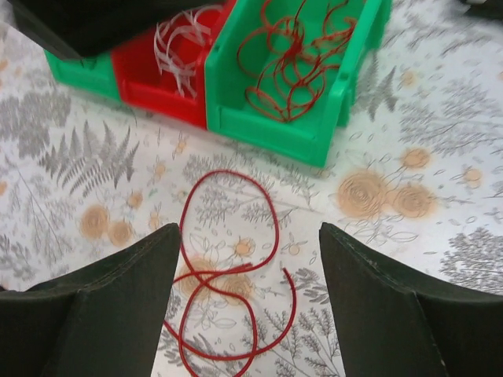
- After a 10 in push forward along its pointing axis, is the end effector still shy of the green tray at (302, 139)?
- No
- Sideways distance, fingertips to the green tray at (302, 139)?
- Should be 0.043 m to the right.
